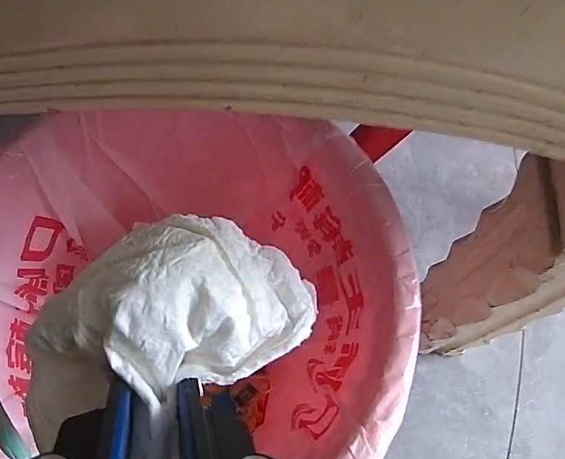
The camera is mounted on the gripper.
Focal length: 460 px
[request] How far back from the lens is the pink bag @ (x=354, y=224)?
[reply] Around 236 mm
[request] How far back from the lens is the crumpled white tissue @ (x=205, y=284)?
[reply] Around 105 mm
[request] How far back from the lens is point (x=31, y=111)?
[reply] Around 141 mm
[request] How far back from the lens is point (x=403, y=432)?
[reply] Around 415 mm
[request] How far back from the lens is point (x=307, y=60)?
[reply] Around 115 mm
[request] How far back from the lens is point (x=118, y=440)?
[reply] Around 80 mm
